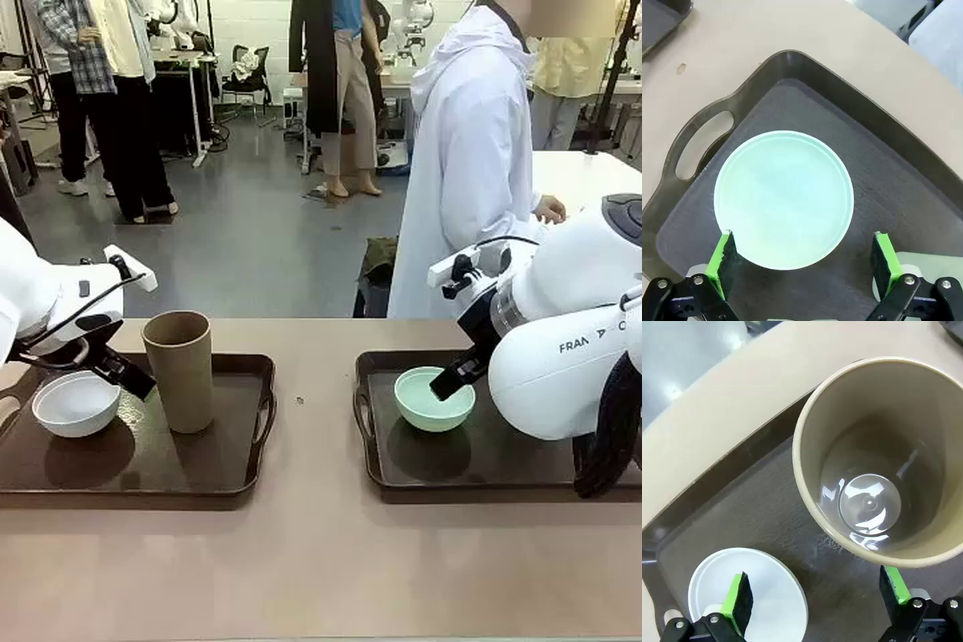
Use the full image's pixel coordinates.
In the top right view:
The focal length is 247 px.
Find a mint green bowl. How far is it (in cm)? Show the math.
Position in the image: (785, 197)
Endpoints: (741, 145), (827, 254)
Size in the image = sqrt((827 - 741)^2 + (254 - 145)^2) = 139 px
True size ≈ 11.2 cm
Depth = focal length * true size / size in the image = 247 * 11.2 / 139 = 19.9 cm
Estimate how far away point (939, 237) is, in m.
0.259
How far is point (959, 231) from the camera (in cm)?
26.4
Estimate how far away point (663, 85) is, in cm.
25.2
